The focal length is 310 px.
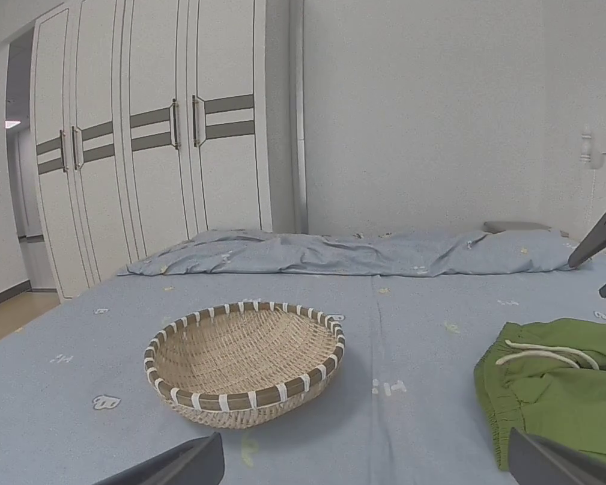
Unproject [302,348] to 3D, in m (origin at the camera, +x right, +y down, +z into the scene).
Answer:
(-0.004, 0.171, 0.493)

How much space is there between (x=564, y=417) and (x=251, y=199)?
143.2cm

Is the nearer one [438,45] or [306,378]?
[306,378]

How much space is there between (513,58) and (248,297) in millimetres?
2076

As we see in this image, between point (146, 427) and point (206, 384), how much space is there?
10.5 centimetres

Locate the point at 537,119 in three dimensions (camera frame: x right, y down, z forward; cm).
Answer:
(144.6, -84.3, 158.9)

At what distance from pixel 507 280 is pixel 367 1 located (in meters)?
1.844

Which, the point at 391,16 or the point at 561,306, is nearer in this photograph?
the point at 561,306

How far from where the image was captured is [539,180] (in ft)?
5.436

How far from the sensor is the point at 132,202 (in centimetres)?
160.5

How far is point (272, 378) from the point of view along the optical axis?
0.438 meters

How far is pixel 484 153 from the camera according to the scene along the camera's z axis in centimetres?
170.6

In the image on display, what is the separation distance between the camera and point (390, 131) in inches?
70.76

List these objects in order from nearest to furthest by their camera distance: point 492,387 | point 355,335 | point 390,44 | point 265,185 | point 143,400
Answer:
1. point 492,387
2. point 143,400
3. point 355,335
4. point 265,185
5. point 390,44

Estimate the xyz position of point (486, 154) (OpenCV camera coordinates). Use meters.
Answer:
(1.106, -0.582, 1.704)

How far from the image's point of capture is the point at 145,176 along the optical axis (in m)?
1.559

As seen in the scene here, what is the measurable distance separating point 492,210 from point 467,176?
27.4 centimetres

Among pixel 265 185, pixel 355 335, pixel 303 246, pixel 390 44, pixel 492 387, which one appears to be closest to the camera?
pixel 492 387

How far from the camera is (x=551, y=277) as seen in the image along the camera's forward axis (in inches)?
29.32

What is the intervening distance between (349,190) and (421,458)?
5.733ft

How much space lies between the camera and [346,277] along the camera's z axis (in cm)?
86.5

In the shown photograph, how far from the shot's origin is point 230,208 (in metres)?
1.524
